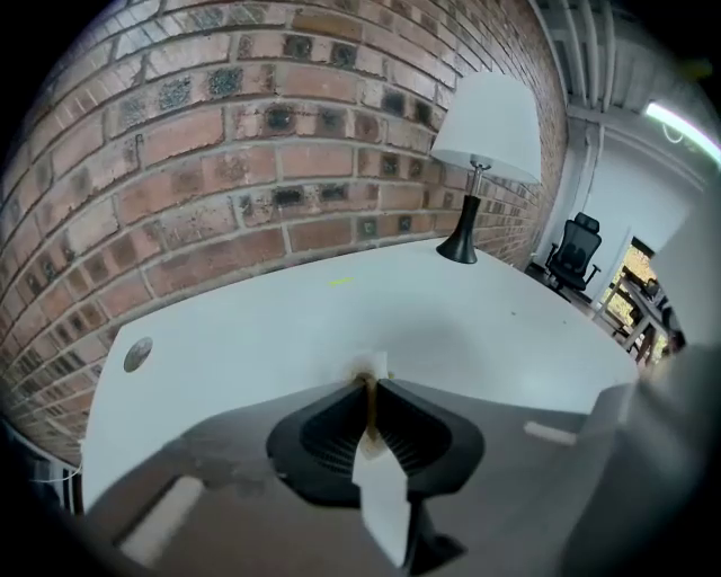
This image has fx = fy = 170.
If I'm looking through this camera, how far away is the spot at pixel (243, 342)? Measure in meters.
about 0.157 m
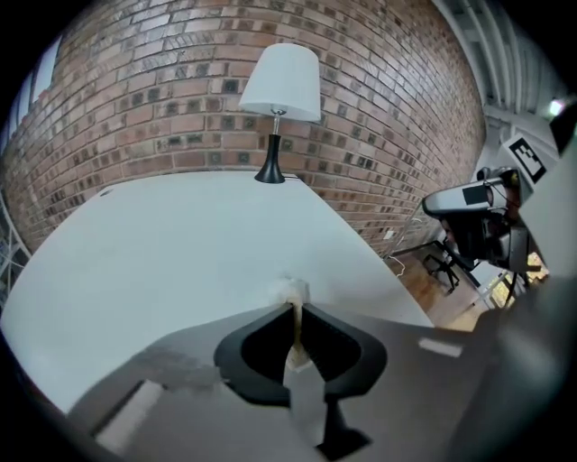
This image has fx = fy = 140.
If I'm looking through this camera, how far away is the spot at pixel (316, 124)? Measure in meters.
about 0.421 m
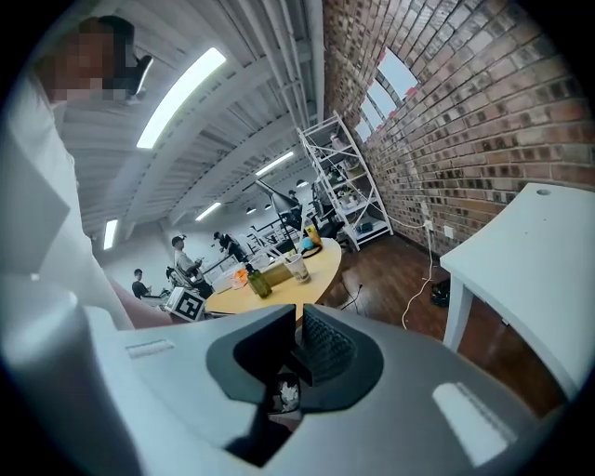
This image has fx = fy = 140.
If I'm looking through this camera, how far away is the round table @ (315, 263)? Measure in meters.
about 0.632 m
